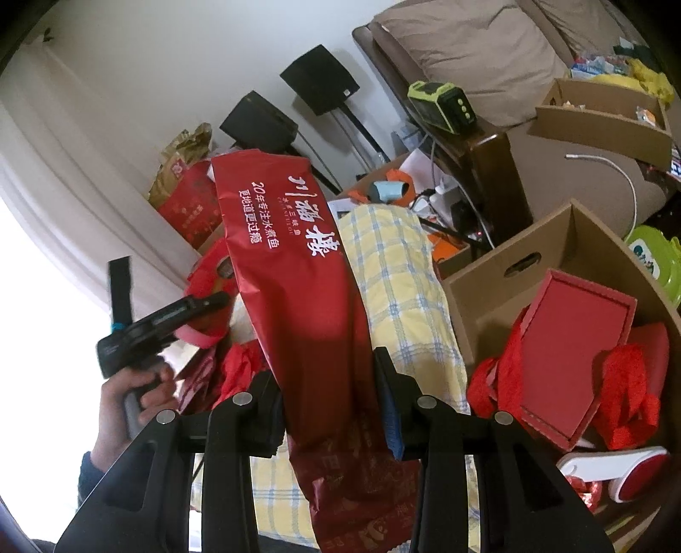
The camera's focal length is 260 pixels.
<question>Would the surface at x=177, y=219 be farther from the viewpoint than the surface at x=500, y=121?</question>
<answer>Yes.</answer>
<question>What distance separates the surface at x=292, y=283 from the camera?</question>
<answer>11.6 centimetres.</answer>
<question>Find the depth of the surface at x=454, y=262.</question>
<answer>48.9 centimetres.</answer>
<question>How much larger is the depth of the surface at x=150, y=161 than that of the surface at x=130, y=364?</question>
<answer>65.4 centimetres.</answer>
